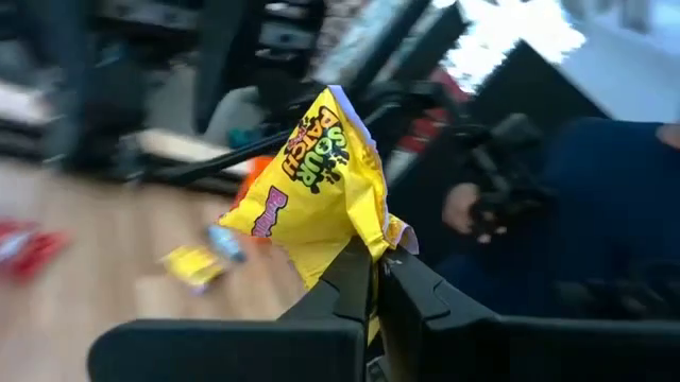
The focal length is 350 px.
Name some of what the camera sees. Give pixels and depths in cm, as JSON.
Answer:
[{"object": "yellow candy pack", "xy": [320, 180], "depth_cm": 10.4}]

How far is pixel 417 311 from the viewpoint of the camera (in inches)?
2.48

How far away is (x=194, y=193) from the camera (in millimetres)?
661

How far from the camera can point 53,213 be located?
0.449 metres

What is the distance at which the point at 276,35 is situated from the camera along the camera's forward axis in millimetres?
200

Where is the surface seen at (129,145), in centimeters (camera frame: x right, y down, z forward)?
(-37.8, -8.5, 60.6)

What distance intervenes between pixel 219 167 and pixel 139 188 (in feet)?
0.458

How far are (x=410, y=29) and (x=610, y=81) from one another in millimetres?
3357

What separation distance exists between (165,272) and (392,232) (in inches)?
19.03

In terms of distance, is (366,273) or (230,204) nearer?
(366,273)

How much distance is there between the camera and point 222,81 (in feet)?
0.527

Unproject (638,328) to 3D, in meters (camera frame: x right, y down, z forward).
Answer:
(0.031, 0.014, 0.035)

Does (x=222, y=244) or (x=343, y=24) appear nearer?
(x=222, y=244)

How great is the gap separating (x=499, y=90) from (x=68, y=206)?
1707mm

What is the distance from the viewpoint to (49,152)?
0.493 m

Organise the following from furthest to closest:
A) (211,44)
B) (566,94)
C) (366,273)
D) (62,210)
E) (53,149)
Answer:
(566,94) → (53,149) → (62,210) → (211,44) → (366,273)

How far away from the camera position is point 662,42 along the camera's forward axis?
285.9 centimetres

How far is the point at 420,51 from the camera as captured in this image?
2.102 metres
